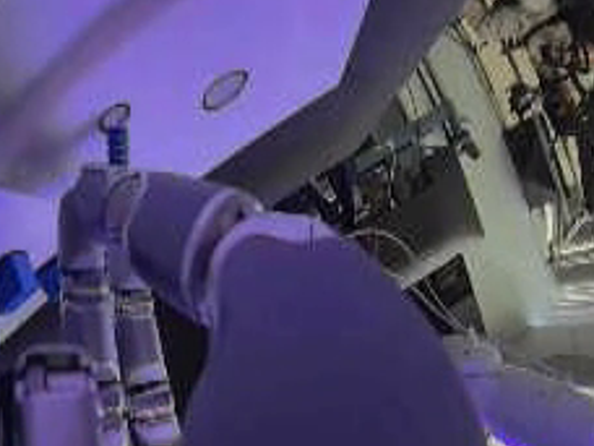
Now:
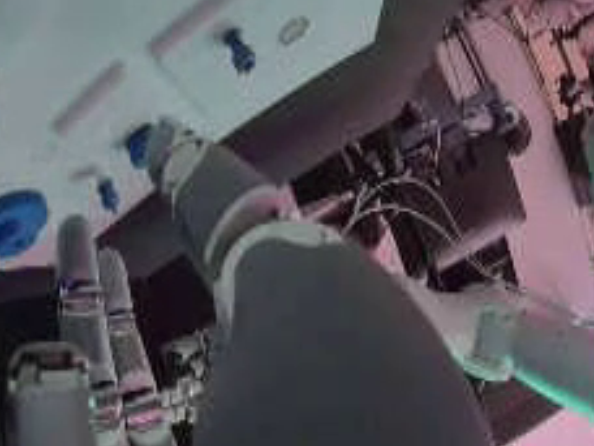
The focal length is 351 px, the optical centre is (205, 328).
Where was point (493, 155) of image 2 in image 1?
[448, 171]
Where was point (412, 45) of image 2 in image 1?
[377, 88]
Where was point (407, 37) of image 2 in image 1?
[373, 82]
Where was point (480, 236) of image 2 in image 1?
[438, 255]
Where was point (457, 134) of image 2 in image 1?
[412, 153]
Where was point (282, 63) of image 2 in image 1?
[210, 135]
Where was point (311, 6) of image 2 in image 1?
[248, 55]
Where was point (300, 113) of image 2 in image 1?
[243, 175]
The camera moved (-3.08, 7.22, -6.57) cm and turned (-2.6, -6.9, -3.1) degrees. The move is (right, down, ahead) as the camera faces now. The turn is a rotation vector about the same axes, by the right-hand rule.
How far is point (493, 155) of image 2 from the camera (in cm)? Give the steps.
Match in image 1: (448, 171)
Lens distortion: too large to triangulate
Depth by eye ≈ 112.6 cm
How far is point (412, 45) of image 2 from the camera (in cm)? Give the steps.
Match in image 1: (377, 88)
Lens distortion: too large to triangulate
Depth by eye ≈ 30.4 cm
